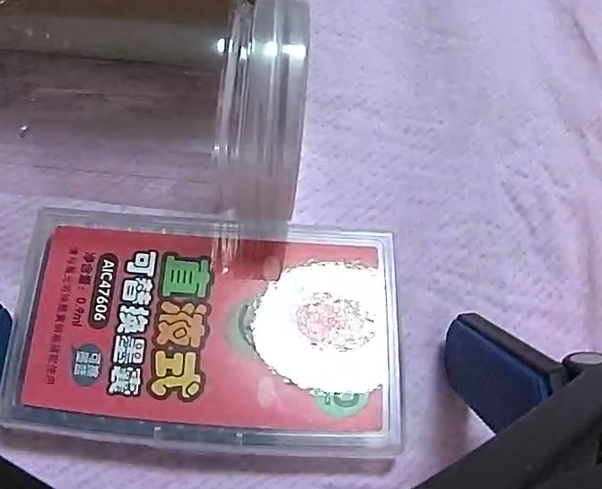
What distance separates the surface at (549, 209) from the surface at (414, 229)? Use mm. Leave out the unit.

41

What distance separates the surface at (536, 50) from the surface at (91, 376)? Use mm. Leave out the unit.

170

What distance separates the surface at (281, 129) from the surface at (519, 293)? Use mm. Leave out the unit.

78

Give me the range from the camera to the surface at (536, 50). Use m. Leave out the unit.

0.207

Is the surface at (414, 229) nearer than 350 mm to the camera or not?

Yes

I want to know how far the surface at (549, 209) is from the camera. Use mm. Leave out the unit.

177

